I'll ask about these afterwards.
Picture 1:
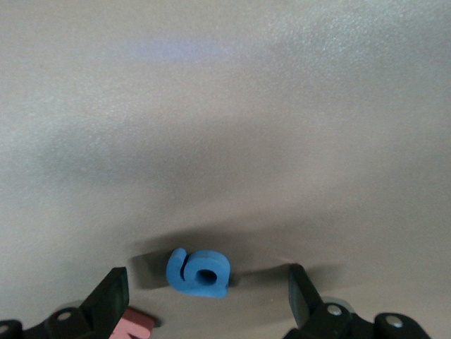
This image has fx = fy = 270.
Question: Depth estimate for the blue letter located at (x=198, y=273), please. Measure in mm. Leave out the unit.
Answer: 145

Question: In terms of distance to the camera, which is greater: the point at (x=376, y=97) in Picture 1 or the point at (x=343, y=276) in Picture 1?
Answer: point at (x=343, y=276) in Picture 1

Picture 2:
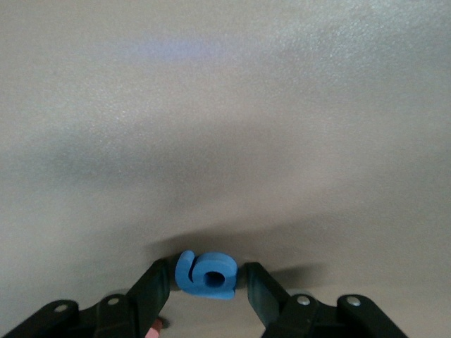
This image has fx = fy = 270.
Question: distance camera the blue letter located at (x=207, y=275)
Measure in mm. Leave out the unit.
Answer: 147

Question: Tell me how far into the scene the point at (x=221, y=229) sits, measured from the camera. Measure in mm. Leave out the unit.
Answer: 143

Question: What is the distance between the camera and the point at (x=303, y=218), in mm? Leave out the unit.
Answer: 138

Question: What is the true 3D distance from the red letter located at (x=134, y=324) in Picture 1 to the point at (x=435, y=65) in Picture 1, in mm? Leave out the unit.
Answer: 196

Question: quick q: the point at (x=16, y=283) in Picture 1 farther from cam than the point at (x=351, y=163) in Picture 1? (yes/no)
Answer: yes

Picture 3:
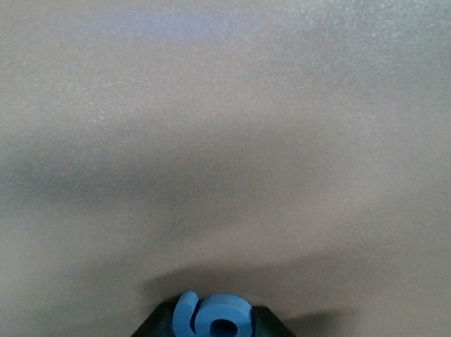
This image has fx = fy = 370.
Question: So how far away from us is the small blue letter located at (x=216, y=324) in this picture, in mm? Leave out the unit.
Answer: 147

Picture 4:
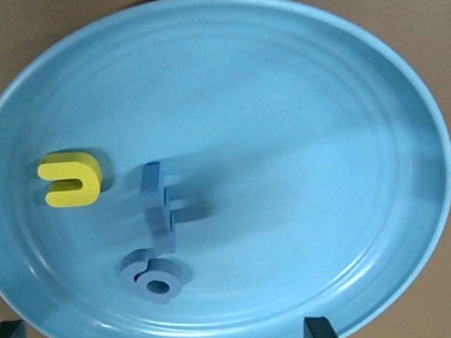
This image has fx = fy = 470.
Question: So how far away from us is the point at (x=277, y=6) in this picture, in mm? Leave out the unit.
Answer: 147

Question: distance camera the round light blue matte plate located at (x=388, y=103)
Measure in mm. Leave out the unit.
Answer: 185

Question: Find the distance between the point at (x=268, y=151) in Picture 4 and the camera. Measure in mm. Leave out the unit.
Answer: 201

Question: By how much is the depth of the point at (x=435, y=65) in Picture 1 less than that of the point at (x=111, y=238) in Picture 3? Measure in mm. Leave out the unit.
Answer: 33

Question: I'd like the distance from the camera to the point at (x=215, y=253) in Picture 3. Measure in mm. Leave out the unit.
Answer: 143

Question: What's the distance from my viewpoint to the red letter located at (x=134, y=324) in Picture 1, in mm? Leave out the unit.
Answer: 153

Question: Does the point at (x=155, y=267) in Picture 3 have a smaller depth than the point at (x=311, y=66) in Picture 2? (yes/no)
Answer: no

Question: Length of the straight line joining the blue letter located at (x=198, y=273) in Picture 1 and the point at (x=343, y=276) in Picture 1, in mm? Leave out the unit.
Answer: 77

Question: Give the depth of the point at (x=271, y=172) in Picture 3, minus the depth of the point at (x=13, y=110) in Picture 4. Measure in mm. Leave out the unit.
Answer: -28

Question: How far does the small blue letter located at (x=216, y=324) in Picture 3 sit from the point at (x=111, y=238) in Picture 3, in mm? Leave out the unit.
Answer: 55

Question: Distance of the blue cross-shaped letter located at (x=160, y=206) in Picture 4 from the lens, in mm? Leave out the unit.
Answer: 197

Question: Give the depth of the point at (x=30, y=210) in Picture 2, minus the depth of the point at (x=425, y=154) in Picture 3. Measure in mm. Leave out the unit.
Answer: 23

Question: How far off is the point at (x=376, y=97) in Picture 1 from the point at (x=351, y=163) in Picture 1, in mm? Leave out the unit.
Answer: 31

